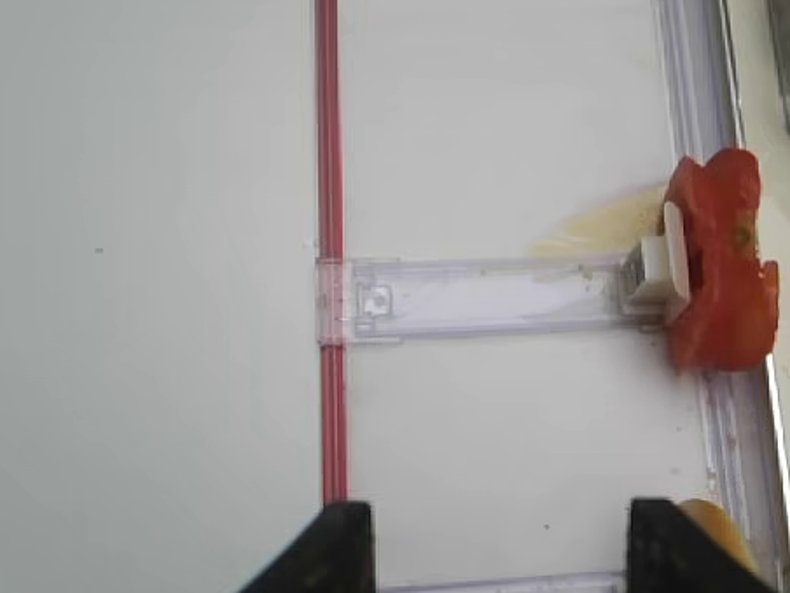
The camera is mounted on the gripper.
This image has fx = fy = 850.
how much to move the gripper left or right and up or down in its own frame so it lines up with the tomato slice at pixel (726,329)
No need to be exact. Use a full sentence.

Move the gripper 89 millimeters to the right and 38 millimeters down.

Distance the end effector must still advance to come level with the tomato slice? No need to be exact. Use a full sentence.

The approach-axis offset between the TCP and the tomato slice is 207 millimeters.

